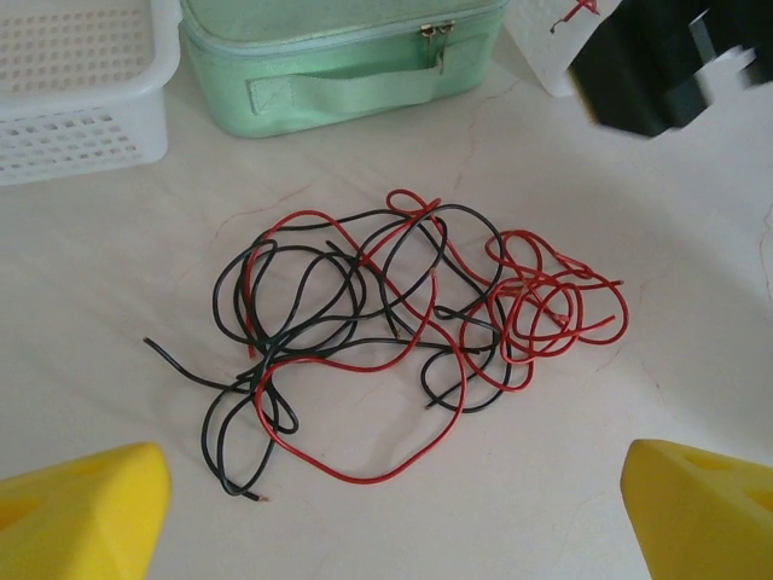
L/R offset from the gripper to the mint-green case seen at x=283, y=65: Left: 7.6 cm
the white basket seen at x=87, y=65 forward distance from tips along the approach axis: 36.2 cm
Image vertical correction to aim the gripper at the mint-green case: Up
the white basket left-right offset relative to the gripper: Left: 25.4 cm
fingertip plane to the mint-green case: 29.2 cm
